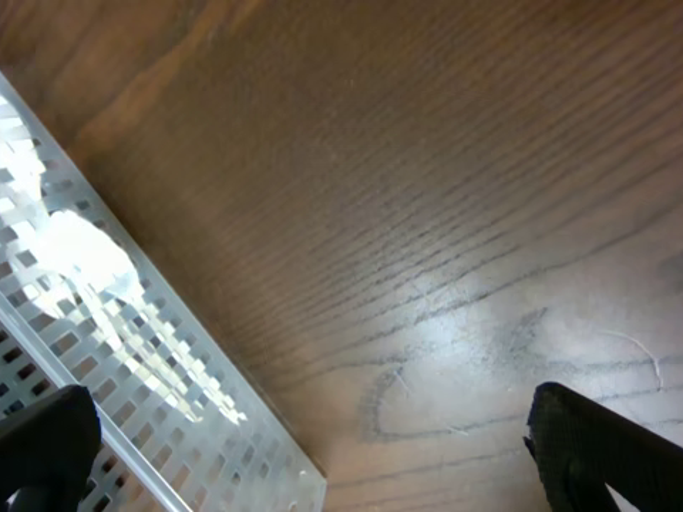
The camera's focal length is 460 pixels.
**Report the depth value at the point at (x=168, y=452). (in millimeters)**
The camera is 206 mm from the point at (x=168, y=452).

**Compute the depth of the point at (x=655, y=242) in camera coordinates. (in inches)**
About 7.6 in.

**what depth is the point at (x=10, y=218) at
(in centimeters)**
19.7 cm from the camera.

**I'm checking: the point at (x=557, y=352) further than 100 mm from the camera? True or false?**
true

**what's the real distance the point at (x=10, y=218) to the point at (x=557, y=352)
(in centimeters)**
Approximately 25.9 cm.

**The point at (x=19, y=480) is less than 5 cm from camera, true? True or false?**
false

